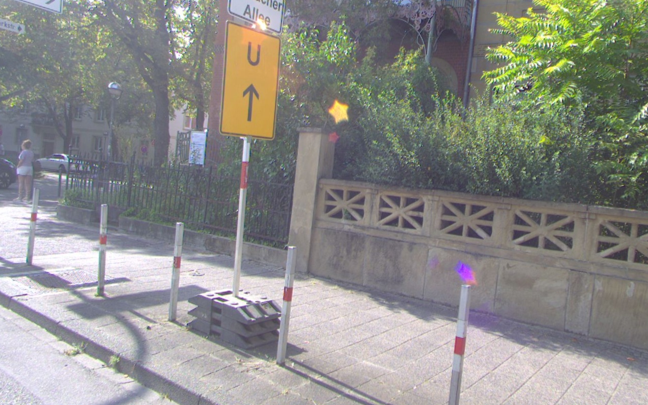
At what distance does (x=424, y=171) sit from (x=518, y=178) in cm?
134

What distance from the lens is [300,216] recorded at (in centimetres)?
749

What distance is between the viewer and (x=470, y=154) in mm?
6160

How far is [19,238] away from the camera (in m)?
8.98

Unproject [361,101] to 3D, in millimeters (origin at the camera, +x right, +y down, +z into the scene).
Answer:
(570, -1464, 7538)

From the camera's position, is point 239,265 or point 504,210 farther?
point 239,265

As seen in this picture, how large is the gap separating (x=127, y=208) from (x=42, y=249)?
6.95ft

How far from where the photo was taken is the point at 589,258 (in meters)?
5.17

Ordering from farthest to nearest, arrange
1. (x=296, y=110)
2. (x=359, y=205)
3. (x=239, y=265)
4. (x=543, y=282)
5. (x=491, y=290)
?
(x=296, y=110) → (x=239, y=265) → (x=359, y=205) → (x=491, y=290) → (x=543, y=282)

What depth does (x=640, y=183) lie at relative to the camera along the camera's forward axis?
5.31 meters

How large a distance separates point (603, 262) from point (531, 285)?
81 cm

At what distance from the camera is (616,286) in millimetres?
4989

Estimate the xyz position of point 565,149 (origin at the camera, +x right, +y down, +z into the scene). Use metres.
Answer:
(2.94, -0.62, 5.85)

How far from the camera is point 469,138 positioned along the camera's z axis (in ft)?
20.4

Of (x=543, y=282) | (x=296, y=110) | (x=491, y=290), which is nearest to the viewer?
(x=543, y=282)

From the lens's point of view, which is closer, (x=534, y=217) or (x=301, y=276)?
(x=534, y=217)

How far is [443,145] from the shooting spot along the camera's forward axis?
6360mm

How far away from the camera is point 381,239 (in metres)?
6.66

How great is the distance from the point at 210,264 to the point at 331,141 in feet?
8.18

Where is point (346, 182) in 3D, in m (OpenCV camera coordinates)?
(0.33, -0.27, 7.08)

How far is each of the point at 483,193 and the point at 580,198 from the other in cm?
111

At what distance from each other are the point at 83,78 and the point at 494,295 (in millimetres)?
35664
